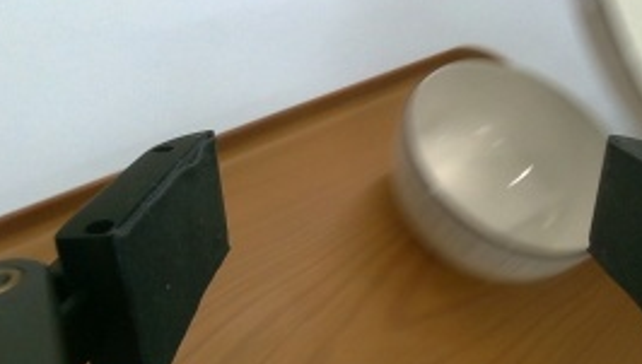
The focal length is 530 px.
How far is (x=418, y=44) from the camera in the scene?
0.382 meters

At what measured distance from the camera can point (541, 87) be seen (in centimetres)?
27.4

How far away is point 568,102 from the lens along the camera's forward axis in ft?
0.883

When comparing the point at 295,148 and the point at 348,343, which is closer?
the point at 348,343

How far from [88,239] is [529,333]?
23.9 cm

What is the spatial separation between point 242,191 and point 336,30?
158 millimetres

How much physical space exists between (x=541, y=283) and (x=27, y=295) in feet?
0.859

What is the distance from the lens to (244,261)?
247 mm

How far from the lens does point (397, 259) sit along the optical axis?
0.265 metres

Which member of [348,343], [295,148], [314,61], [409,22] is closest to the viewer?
[348,343]

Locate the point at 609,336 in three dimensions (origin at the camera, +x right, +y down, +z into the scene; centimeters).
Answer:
(15.4, 8.3, 26.6)

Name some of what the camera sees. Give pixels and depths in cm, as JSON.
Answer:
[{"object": "white bowl", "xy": [498, 169], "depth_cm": 27.9}]

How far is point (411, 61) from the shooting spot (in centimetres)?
36.8

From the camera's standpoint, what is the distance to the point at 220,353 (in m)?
0.222

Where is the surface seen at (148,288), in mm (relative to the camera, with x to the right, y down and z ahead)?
(-26, 16, 82)

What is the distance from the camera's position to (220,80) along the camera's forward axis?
0.316 metres

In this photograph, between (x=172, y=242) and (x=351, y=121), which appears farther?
(x=351, y=121)
